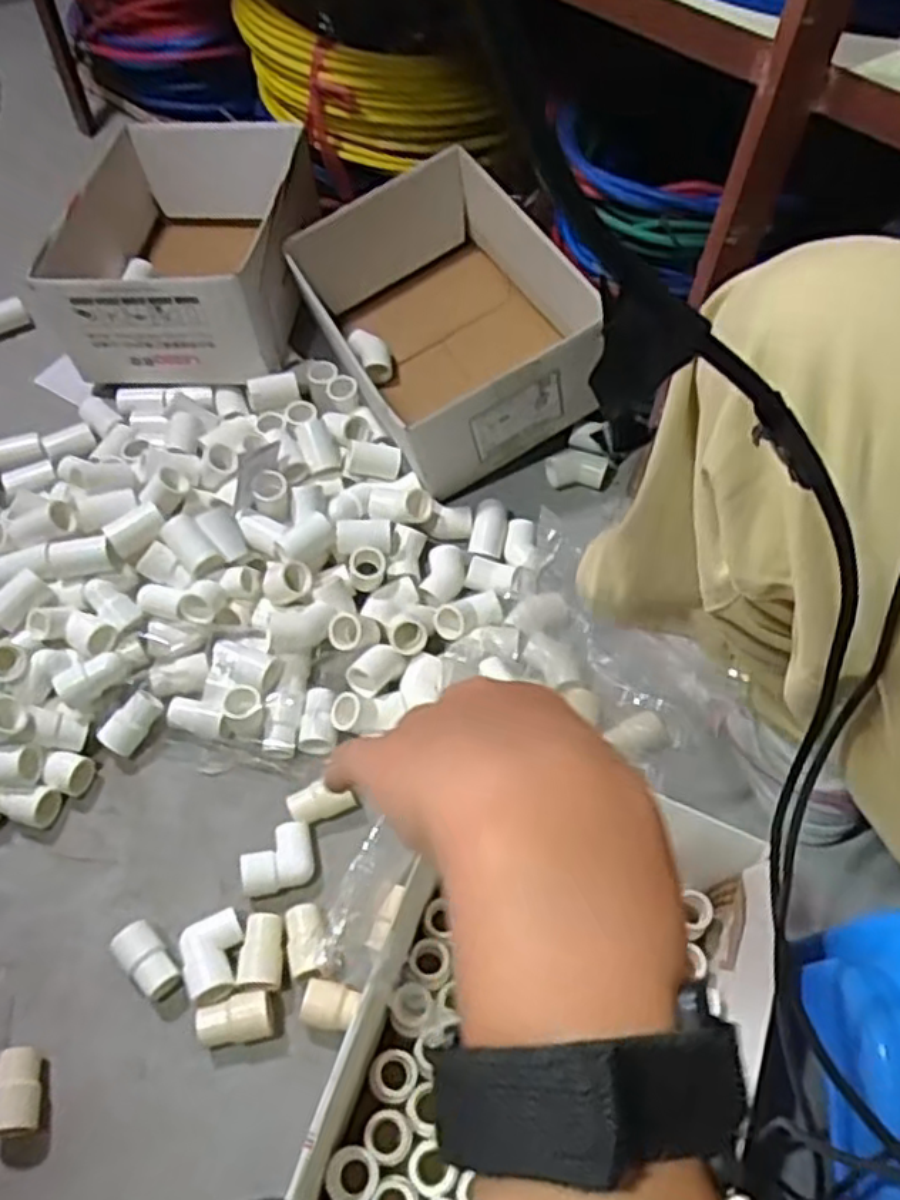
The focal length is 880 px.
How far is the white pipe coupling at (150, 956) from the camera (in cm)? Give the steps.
Edge pixels: (122, 928), (170, 996)
Real size ~ 5.9 cm
Size in the image = sqrt((170 - 122)**2 + (996 - 928)**2) = 83 px
Depth = focal length * real size / size in the image = 880 * 5.9 / 83 = 62.6 cm
